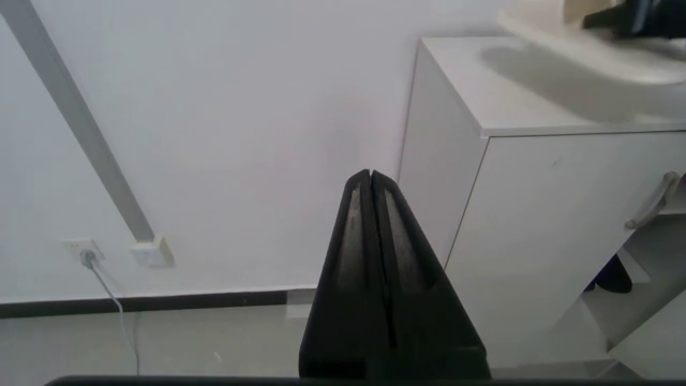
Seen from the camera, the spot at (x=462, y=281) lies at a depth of 435 mm.
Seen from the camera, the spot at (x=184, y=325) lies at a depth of 814 mm.
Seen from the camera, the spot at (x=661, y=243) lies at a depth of 568 mm.
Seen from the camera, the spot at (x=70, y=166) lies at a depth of 556 mm.
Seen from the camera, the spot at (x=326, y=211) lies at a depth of 667 mm.
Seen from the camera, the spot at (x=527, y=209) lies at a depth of 354 mm.
